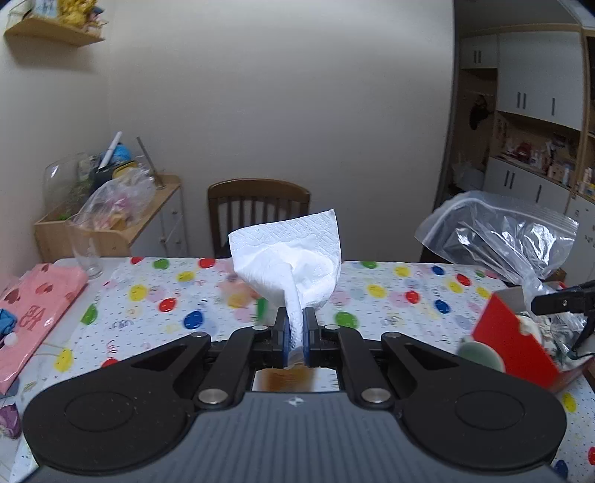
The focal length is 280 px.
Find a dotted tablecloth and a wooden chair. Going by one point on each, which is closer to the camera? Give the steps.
Dotted tablecloth: pixel (389, 297), depth ≈ 54.8 cm
Wooden chair: pixel (259, 207), depth ≈ 124.7 cm
Comparison: 54.8 < 124.7
Closer to the camera: dotted tablecloth
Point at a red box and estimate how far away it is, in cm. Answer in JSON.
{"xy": [509, 341], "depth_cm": 33.5}
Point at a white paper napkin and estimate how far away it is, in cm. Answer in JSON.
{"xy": [290, 256], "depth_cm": 17.9}
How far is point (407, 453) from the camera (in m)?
0.039
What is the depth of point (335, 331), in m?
0.105
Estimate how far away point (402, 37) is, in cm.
93.7
